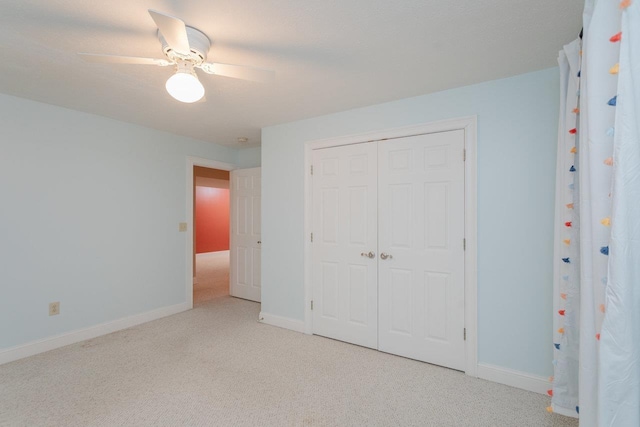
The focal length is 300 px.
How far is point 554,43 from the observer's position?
6.16 feet

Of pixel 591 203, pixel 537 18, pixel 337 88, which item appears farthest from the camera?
pixel 337 88

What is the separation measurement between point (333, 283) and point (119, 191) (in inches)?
106

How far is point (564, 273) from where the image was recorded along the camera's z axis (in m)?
1.75

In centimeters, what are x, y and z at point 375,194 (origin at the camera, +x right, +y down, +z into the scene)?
(55, -19, 293)

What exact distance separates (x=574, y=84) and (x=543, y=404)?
210 cm

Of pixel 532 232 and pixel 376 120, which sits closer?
pixel 532 232

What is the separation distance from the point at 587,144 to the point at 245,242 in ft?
14.2

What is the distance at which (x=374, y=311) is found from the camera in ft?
9.63

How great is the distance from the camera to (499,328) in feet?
7.80

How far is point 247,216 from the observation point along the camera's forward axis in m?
4.72

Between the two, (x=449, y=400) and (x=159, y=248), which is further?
(x=159, y=248)

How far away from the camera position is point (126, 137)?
11.5 ft

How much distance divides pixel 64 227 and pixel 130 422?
2.16 metres

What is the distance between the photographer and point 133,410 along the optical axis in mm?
1995

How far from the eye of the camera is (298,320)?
340cm

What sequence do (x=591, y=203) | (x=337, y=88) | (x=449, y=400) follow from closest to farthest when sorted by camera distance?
(x=591, y=203) < (x=449, y=400) < (x=337, y=88)

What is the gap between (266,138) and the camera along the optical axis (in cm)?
366

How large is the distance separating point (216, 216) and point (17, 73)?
7.30m

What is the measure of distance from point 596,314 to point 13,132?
168 inches

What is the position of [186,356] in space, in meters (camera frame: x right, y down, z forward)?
(-1.25, 1.34, 2.76)

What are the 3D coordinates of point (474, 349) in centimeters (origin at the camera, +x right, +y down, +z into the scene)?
(128, 113, 245)

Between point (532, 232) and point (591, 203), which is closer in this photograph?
point (591, 203)
